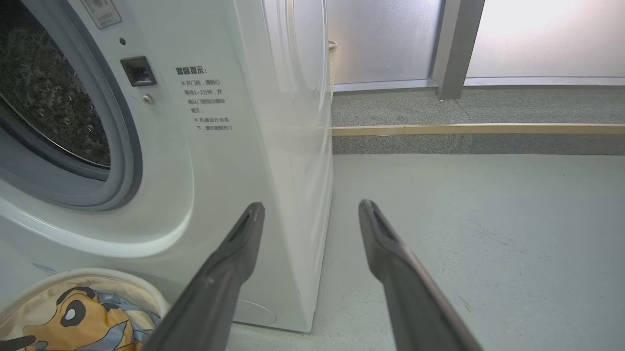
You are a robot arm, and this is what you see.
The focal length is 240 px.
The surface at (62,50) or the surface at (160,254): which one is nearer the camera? The surface at (62,50).
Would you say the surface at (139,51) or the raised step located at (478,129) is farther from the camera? The raised step located at (478,129).
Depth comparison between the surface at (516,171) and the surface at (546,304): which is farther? The surface at (516,171).
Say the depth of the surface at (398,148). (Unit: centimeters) 92.4 cm.
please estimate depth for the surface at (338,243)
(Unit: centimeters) 63.0 cm.
